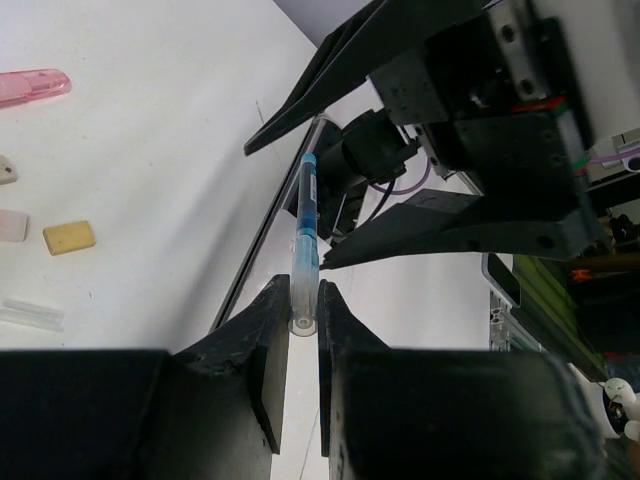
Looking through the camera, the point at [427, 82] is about 17.3 centimetres away.
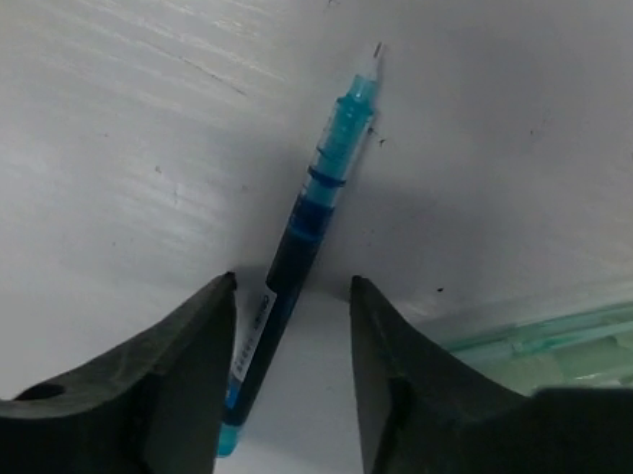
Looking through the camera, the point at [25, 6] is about 12.4 centimetres away.
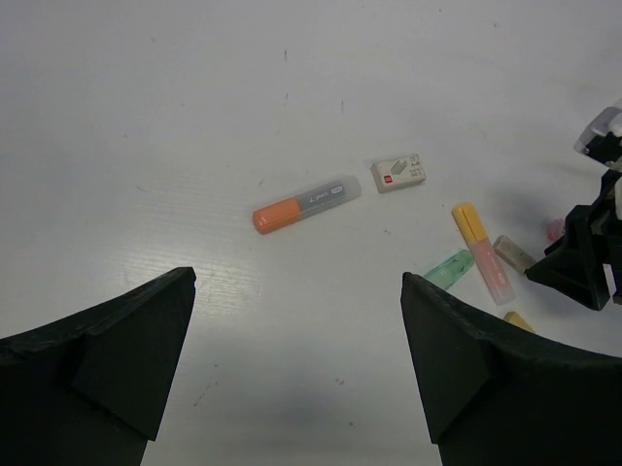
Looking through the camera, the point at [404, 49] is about 46.9 centimetres away.
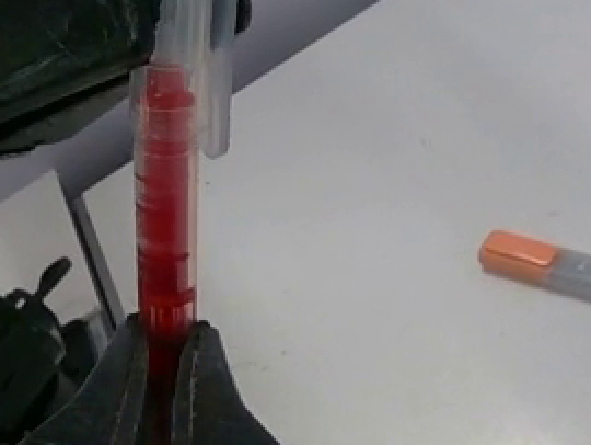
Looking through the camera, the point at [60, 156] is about 75.8 centimetres away.
